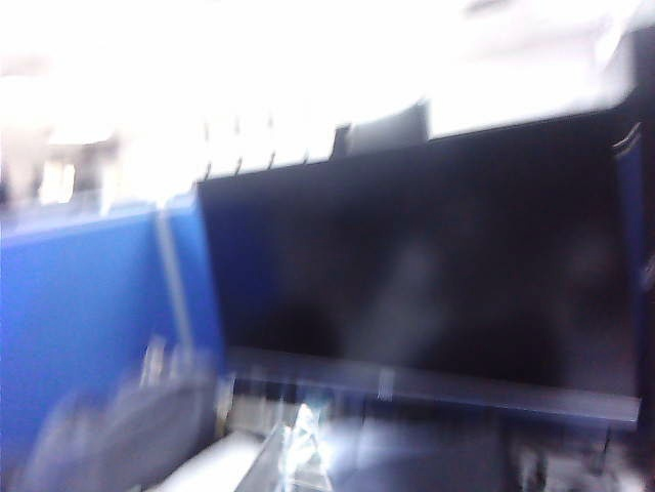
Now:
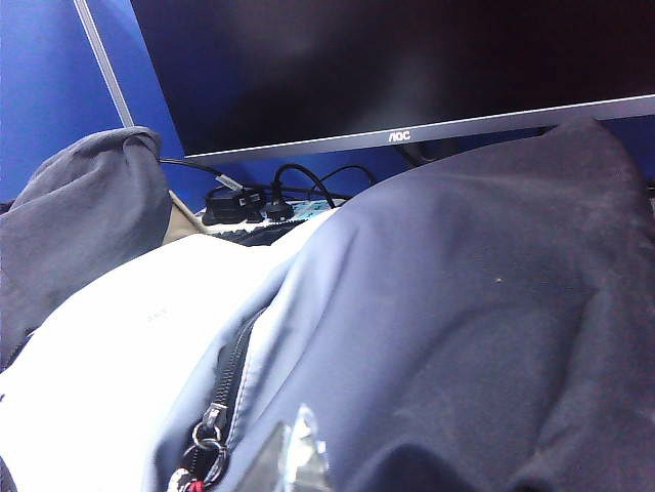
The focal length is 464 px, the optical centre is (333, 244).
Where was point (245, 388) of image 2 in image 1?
out of view
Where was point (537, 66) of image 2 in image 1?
[481, 359]
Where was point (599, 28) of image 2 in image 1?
[519, 347]
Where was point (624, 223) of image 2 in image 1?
out of view
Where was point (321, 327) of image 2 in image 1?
out of view
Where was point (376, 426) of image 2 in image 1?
out of view
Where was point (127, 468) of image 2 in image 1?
out of view
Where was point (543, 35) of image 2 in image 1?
[484, 342]
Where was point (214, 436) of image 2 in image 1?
out of view
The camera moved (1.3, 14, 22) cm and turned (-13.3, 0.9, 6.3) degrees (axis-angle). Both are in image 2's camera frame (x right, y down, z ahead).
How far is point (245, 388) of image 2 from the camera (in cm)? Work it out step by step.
Same point in image 1: out of view, so can't triangulate
Depth ≈ 21.9 cm
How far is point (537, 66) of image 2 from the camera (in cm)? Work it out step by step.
Same point in image 1: (481, 359)
Lens distortion: small
Corrected for the turn = (481, 359) rotated by (13.3, -0.9, -6.3) degrees = (475, 233)
Disparity in y = 233 − 66 = 167 px
Pixels from centre = 233 − 244 = -11 px
Depth = (focal length × move down − pixels from centre × move ahead) ÷ disparity = (464 × 14 − (-11) × 22) ÷ 167 = (6496 − (-242)) ÷ 167 = 6738 ÷ 167 = 40.3 cm
